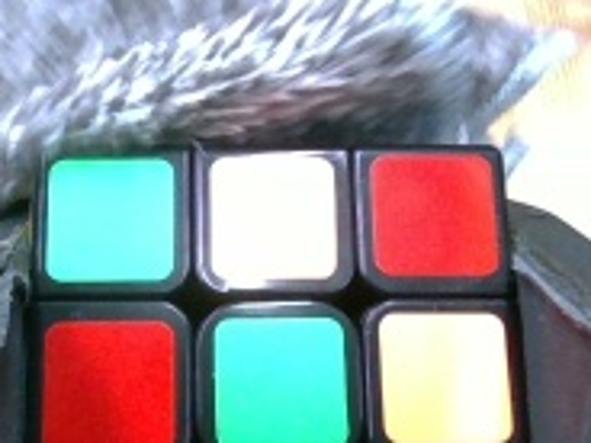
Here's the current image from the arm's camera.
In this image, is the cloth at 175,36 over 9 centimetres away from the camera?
Yes
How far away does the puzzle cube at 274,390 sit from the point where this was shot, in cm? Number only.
8.4
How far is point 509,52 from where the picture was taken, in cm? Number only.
13.5
